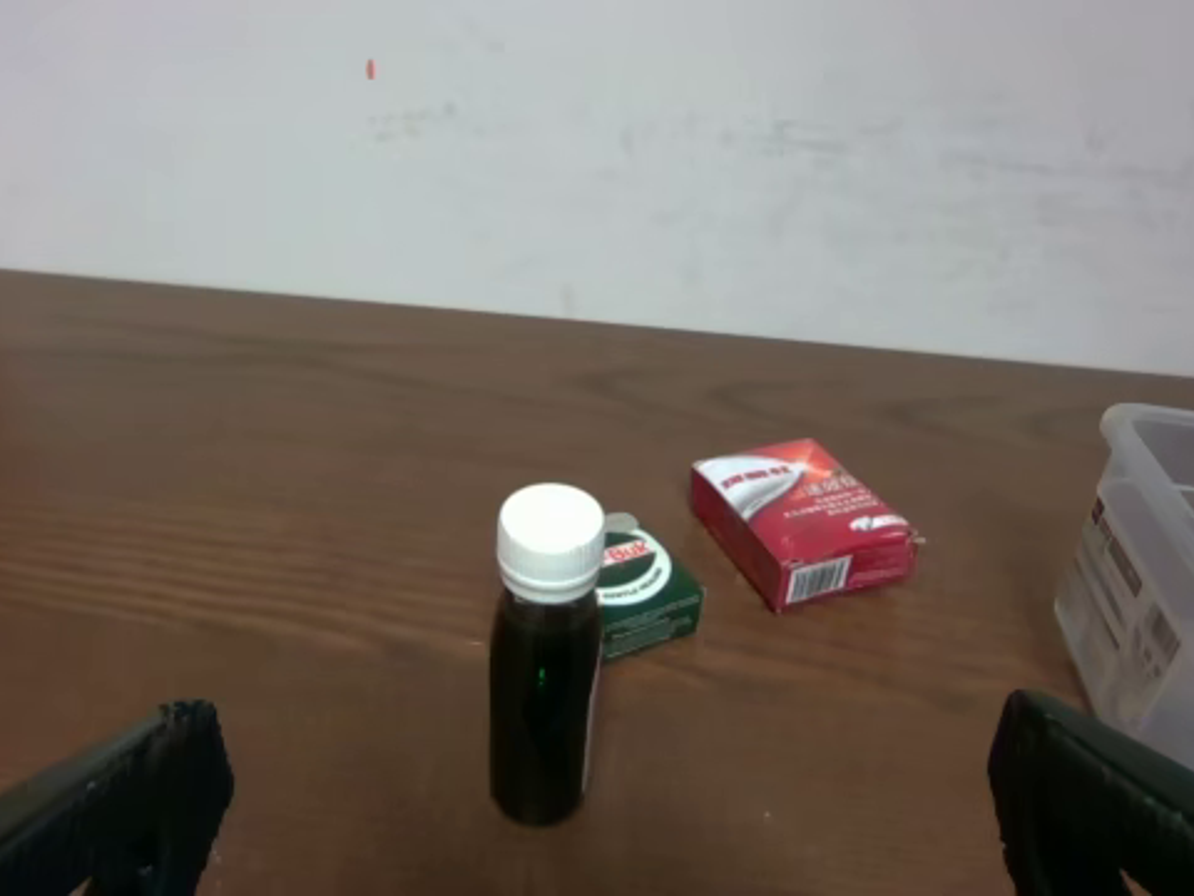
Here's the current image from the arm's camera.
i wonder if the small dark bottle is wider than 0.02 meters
Yes.
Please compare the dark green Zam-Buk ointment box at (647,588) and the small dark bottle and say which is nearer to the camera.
The small dark bottle.
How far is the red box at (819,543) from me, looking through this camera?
About 0.349 meters.
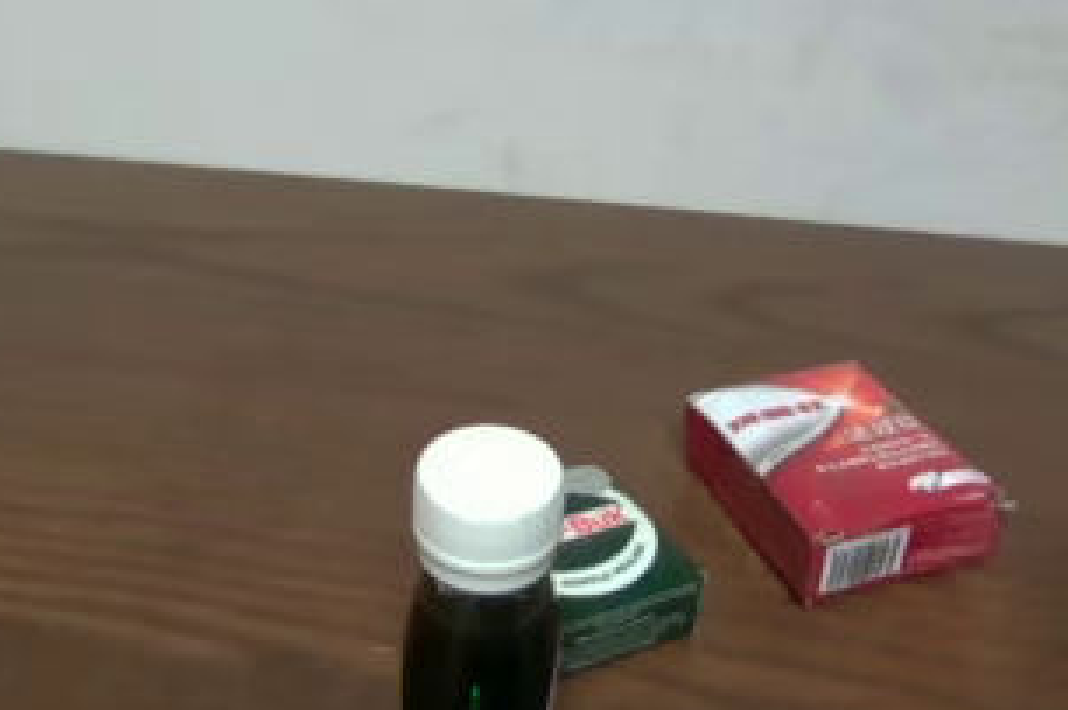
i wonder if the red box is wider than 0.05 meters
Yes.
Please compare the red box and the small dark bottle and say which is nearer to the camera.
The small dark bottle.
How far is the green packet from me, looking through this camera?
About 0.324 meters.
